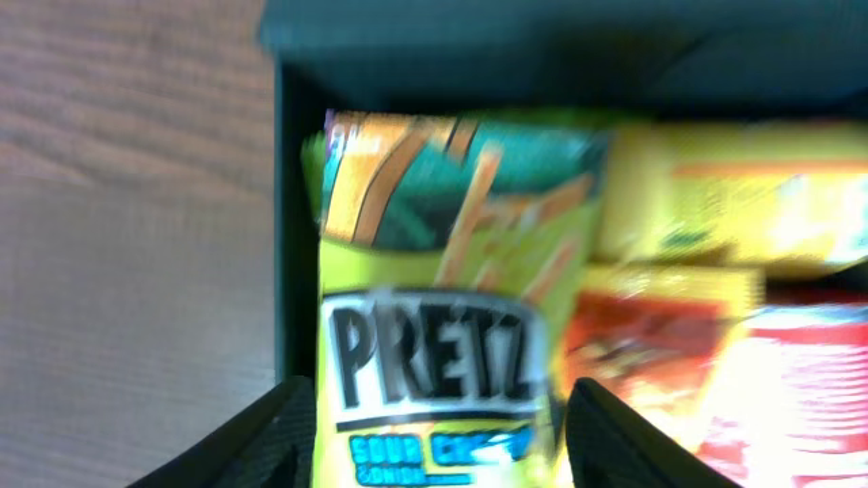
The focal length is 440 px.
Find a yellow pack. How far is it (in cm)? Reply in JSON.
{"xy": [459, 197], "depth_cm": 12.4}
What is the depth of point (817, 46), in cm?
12.0
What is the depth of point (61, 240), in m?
0.211
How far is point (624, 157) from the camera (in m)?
0.142
